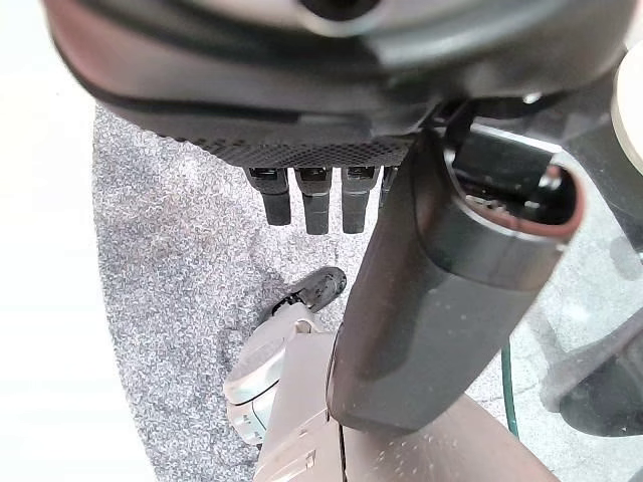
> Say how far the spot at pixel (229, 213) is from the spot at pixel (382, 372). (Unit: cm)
Roughly 58.5 cm
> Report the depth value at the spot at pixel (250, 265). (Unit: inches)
Roughly 23.4 in
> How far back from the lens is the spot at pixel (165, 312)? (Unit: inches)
Roughly 22.1 in
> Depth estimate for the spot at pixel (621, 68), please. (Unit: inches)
Roughly 12.1 in
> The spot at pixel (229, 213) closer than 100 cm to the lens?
Yep
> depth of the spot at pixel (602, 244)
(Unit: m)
Roughly 0.645 m
